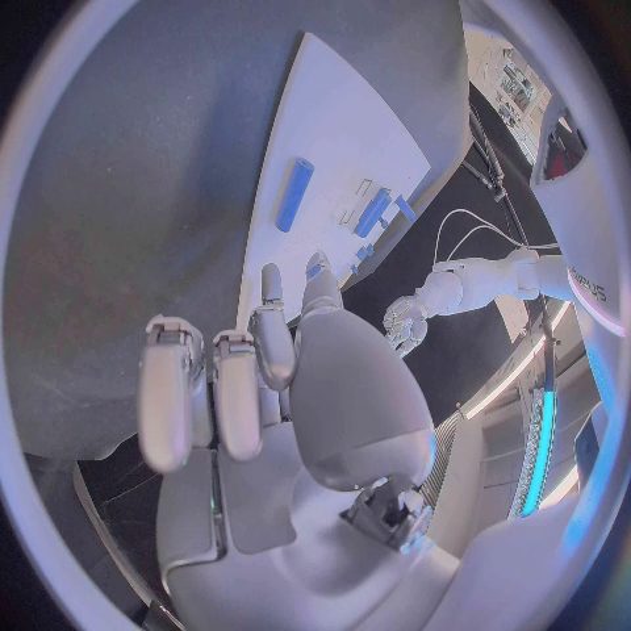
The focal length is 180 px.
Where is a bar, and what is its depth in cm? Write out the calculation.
Position in the image: (295, 193)
Opposite edges: (283, 230), (306, 161)
Span in the image = sqrt((306 - 283)^2 + (230 - 161)^2) = 73 px
Real span ≈ 4.7 cm
Distance = focal length * real span / span in the image = 180 * 4.7 / 73 = 11.6 cm
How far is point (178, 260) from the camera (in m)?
0.11
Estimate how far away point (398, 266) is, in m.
0.82
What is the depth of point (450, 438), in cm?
142.9
